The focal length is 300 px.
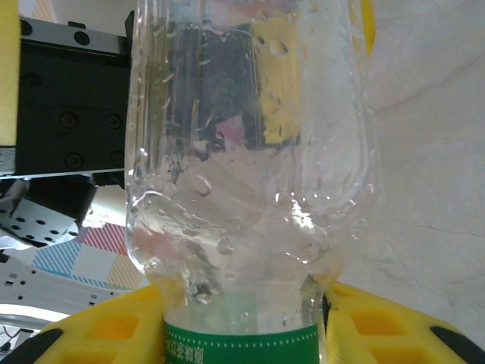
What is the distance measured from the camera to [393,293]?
0.262 metres

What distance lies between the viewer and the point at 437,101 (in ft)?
0.971

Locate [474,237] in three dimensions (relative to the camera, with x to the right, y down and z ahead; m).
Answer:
(0.179, 0.041, 0.224)

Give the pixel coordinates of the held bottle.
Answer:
(250,167)

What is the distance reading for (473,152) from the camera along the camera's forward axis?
0.811 feet

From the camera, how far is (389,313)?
0.223ft

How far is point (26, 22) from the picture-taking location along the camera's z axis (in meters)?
0.108

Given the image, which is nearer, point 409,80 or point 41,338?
point 41,338

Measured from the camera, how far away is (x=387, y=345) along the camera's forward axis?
57 millimetres

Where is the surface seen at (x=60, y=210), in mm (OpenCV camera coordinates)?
(-125, 19, 207)

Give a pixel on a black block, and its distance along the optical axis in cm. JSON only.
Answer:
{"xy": [69, 99], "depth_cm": 11.0}

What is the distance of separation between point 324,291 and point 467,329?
0.665ft

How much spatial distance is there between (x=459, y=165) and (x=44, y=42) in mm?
301

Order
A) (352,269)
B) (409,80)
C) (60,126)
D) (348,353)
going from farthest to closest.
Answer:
(409,80)
(352,269)
(60,126)
(348,353)

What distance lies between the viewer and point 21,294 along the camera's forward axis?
38.0cm

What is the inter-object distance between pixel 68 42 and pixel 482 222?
0.936 feet

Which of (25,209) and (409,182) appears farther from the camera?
(409,182)

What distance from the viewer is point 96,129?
0.116m

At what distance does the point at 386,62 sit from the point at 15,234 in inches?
17.38
